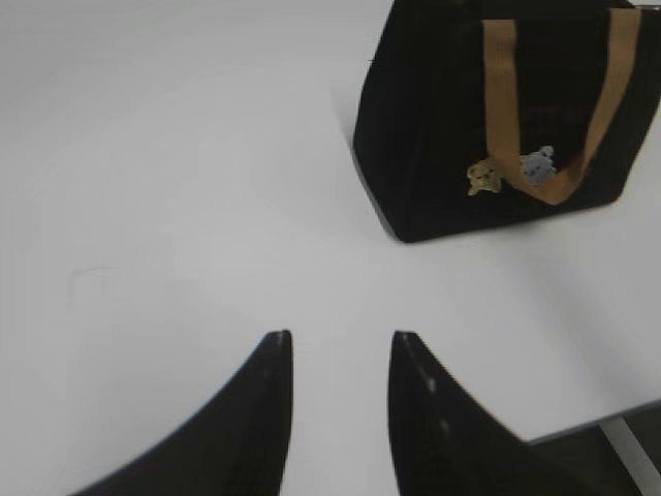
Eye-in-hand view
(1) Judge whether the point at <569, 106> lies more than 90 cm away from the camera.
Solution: Nope.
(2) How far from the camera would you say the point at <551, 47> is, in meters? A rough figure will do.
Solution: 0.36 m.
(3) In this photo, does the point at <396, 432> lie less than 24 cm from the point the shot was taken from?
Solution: Yep.
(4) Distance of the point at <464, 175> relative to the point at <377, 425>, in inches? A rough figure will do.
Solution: 8 in.
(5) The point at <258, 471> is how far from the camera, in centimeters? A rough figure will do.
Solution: 8 cm.
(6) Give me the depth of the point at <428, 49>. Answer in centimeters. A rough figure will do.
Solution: 36 cm.
